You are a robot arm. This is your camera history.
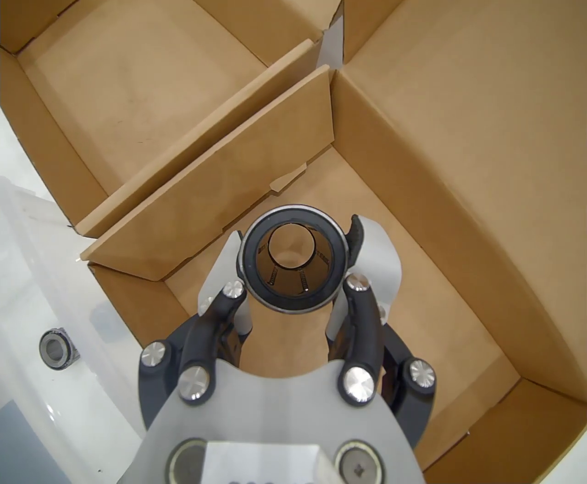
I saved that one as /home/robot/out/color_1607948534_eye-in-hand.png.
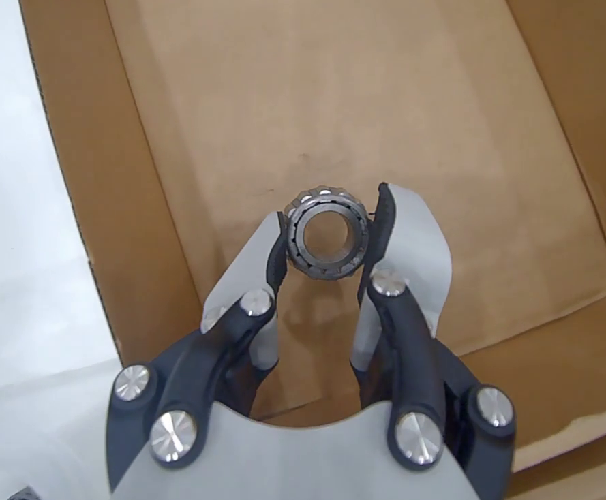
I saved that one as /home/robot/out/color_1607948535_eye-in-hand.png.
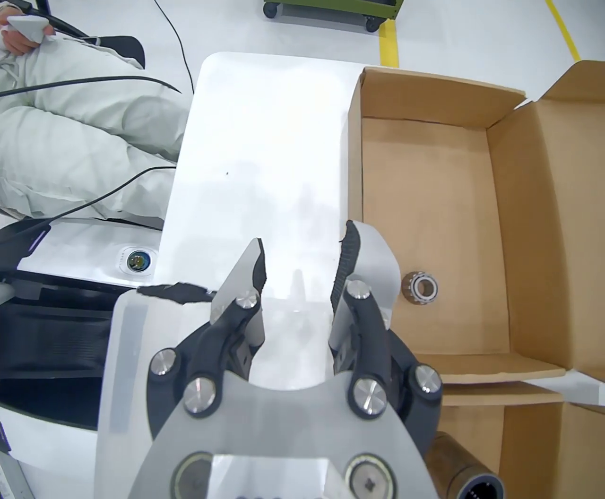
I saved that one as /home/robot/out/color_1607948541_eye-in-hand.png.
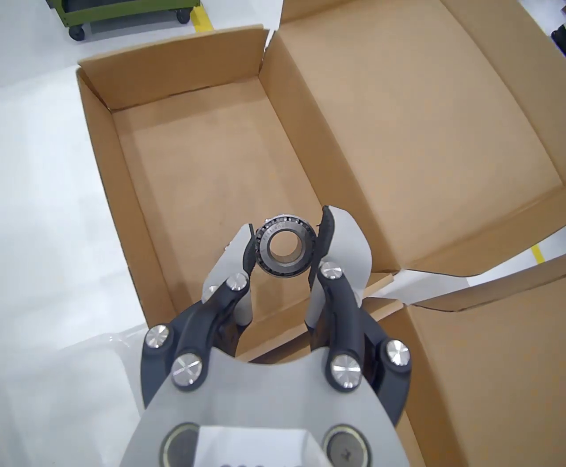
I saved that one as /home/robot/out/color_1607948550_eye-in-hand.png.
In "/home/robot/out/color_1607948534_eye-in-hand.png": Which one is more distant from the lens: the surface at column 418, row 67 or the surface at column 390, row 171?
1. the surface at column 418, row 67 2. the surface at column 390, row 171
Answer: 2
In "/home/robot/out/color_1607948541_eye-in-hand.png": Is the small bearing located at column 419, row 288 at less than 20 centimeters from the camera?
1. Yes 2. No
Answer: 2
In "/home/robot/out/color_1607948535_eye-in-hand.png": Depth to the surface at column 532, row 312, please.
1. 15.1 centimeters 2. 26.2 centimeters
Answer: 1
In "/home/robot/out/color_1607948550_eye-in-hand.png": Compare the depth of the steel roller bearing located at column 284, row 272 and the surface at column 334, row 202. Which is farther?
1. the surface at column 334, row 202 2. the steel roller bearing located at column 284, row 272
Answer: 1
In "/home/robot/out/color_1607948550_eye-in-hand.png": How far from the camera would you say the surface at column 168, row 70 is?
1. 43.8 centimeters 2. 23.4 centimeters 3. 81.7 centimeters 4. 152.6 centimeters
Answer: 2
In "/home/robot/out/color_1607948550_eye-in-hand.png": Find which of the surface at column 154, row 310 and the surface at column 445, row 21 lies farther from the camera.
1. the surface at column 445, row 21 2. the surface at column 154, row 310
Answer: 1
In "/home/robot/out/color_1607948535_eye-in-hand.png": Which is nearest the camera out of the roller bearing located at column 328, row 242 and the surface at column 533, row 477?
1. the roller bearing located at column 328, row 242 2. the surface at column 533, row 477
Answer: 2
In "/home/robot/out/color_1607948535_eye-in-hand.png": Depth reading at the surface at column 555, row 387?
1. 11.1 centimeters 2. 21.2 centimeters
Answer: 1
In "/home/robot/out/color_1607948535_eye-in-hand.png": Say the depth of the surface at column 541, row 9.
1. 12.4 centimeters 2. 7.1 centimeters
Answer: 1
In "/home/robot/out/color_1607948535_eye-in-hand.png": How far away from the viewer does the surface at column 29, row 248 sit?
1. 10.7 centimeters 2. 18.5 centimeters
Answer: 2
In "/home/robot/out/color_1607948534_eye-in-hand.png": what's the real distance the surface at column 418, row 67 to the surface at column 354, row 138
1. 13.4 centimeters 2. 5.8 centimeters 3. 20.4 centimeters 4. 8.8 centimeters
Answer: 2
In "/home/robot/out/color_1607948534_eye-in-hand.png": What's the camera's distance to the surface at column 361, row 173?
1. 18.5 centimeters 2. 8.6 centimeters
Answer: 1
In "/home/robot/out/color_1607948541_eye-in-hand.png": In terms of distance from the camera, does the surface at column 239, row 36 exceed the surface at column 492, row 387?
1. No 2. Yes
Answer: 2
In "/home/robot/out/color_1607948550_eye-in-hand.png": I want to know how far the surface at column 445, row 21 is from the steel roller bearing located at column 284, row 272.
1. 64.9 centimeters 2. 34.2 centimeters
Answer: 2
